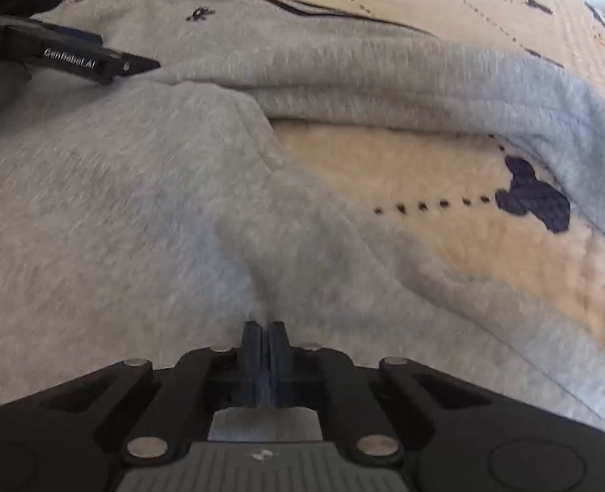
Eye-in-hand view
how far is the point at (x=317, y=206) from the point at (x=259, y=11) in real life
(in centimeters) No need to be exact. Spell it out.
Twenty-four centimetres.
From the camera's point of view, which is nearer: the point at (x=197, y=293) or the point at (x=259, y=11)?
The point at (x=197, y=293).
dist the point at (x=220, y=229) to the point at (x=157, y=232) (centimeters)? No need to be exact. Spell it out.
Three centimetres.
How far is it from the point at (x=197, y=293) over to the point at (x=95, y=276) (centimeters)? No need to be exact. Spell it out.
Five centimetres.
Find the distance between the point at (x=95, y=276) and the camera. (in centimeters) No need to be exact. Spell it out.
Sixteen centimetres.
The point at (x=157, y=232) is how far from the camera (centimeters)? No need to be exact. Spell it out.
Seventeen centimetres.
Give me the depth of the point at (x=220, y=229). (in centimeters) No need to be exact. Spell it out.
Sixteen centimetres.
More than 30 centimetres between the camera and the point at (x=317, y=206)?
No.
